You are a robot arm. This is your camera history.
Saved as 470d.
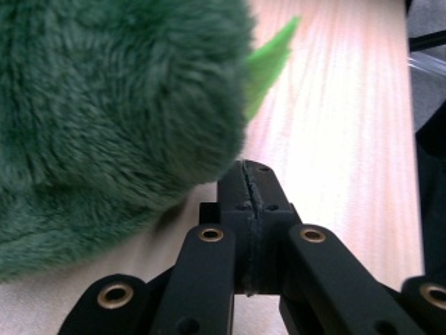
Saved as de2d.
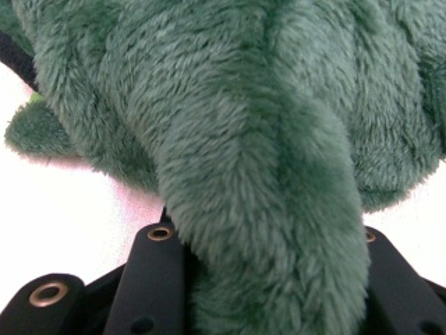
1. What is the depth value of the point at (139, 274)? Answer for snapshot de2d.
~2.5 in
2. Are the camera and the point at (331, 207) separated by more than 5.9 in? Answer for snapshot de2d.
no
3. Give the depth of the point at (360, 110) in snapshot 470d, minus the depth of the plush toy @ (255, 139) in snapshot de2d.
3.7 in
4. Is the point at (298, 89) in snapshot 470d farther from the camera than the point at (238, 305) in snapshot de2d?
yes
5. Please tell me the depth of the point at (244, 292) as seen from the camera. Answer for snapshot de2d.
~2.4 in
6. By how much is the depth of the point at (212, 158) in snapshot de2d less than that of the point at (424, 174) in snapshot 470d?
7.4 in
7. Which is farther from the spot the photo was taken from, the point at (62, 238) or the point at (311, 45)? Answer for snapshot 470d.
the point at (311, 45)
